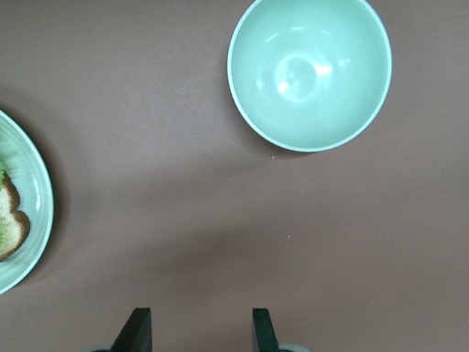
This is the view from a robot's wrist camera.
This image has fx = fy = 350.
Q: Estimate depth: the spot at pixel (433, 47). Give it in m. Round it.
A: Roughly 0.36 meters.
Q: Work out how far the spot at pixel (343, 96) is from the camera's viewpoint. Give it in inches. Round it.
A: Roughly 13 inches.
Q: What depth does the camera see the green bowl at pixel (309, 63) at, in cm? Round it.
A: Roughly 33 centimeters.
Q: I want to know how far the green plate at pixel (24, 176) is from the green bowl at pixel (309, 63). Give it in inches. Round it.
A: Roughly 11 inches.
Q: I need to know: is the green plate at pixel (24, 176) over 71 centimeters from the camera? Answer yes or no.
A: No.
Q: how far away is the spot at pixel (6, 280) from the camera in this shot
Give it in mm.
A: Roughly 320 millimeters.
